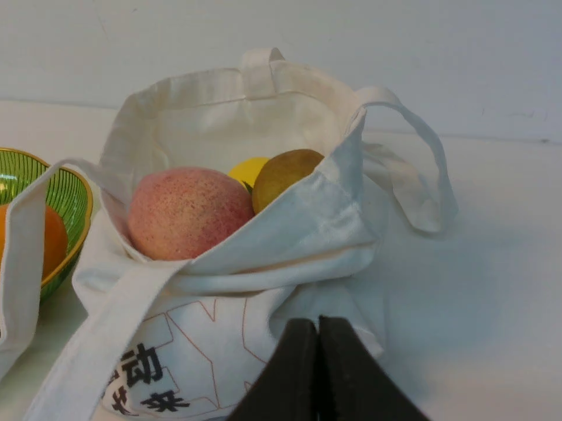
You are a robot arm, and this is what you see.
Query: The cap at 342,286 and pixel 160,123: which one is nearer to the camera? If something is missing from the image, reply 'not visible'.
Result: not visible
Query: Find the bag. Give the pixel, then the depth in centimeters. If something is missing from the image, reply 'not visible'.
Result: 243,327, 23.8 centimeters
Query: Camera-to-pixel 139,303 range? Give it in centimeters.
Result: 22.9
